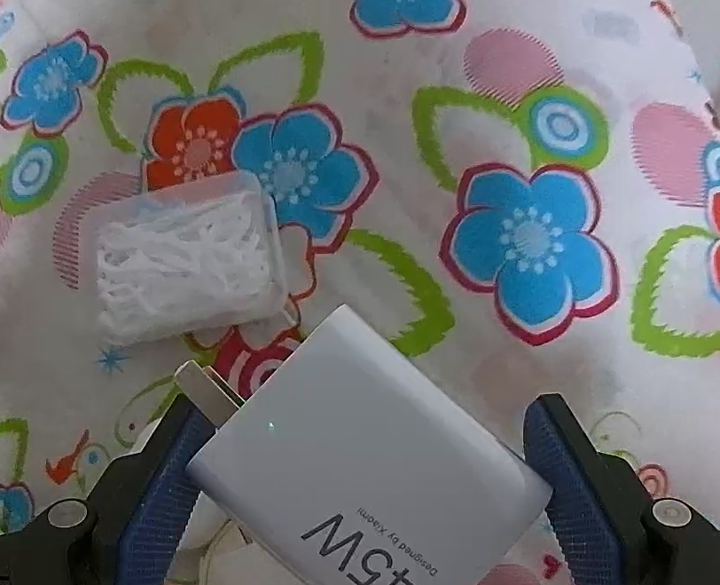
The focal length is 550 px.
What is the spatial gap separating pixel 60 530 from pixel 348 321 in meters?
0.064

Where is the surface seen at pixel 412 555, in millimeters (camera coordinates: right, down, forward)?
(9, 48, 91)

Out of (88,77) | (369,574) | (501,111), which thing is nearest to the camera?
(369,574)

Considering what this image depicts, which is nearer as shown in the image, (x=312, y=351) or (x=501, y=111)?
(x=312, y=351)

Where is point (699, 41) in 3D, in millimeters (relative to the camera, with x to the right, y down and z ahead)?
(462, -335, 580)

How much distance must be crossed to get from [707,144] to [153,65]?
0.312m

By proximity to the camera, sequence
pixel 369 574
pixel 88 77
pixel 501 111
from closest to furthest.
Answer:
pixel 369 574, pixel 501 111, pixel 88 77

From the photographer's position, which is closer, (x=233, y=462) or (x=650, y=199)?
(x=233, y=462)

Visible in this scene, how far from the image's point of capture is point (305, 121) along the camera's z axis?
0.846 ft

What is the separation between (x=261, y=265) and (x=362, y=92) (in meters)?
0.107

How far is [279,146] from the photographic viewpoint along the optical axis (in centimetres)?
25.4

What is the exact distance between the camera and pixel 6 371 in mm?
225

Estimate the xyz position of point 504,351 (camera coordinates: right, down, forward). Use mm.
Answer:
(59, 24, 219)

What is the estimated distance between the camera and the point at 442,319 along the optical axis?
22.4 cm

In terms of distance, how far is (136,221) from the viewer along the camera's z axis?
0.745 feet

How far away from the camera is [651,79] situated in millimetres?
260

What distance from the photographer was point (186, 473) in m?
0.098

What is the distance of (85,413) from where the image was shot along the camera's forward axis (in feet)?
0.717

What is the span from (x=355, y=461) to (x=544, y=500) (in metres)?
0.037

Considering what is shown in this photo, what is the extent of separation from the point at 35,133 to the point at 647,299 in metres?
0.335

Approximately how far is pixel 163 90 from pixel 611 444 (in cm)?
28.1

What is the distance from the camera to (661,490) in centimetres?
19.5

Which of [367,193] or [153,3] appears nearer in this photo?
[367,193]
